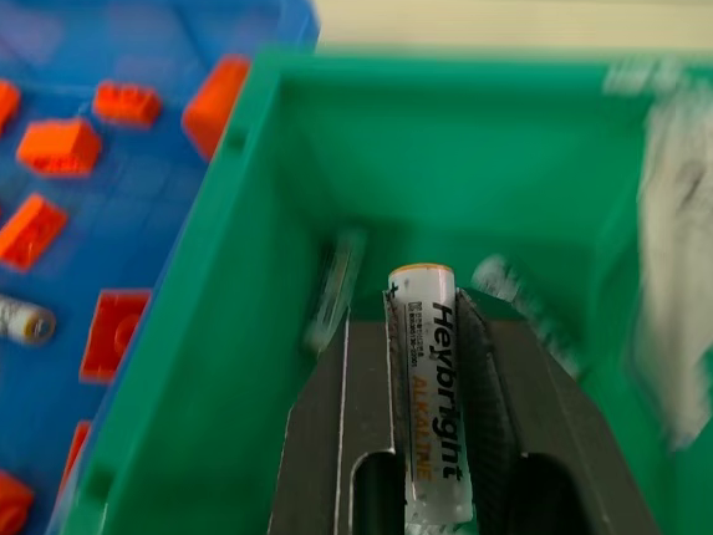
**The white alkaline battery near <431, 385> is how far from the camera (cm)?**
approx. 8.7 centimeters

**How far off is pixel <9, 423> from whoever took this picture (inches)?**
approx. 7.5 inches

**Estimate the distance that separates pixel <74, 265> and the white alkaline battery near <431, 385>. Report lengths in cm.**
approx. 19.1 centimeters

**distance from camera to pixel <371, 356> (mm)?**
approx. 69 millimeters

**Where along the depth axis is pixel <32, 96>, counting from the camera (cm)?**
approx. 27.0 centimeters

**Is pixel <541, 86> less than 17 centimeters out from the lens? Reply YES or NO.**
YES

